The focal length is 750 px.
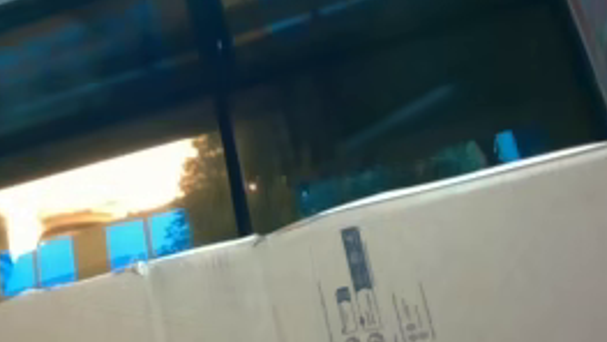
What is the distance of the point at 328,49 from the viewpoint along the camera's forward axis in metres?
2.768

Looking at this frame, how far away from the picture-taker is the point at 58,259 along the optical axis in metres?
2.886

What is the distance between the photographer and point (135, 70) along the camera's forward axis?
2941mm

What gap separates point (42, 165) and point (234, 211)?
85.3 cm

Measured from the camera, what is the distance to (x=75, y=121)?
116.78 inches

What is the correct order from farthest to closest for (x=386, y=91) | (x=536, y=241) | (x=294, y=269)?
(x=386, y=91) > (x=294, y=269) > (x=536, y=241)

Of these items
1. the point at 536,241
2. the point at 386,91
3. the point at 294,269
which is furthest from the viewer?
the point at 386,91

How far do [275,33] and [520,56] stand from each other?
85.9 cm

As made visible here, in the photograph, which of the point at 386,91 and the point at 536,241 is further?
the point at 386,91

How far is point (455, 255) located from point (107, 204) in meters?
2.296

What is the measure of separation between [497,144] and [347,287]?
1880 millimetres

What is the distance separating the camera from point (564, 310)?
0.747 meters

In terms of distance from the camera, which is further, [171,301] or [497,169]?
[171,301]

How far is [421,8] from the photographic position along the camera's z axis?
8.874ft

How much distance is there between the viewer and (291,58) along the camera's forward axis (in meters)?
2.793

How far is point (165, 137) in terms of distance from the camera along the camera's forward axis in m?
2.871

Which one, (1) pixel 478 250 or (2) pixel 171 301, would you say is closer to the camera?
(1) pixel 478 250

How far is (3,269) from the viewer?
2.928 meters

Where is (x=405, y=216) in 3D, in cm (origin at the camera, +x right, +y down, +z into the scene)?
(10.0, 4.5, 79.5)

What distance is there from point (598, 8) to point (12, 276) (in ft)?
7.472

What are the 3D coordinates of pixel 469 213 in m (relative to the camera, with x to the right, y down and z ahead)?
(0.161, 0.041, 0.780)

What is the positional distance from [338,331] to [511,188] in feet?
0.736

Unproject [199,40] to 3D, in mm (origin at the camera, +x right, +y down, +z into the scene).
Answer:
(-412, -513, 2894)
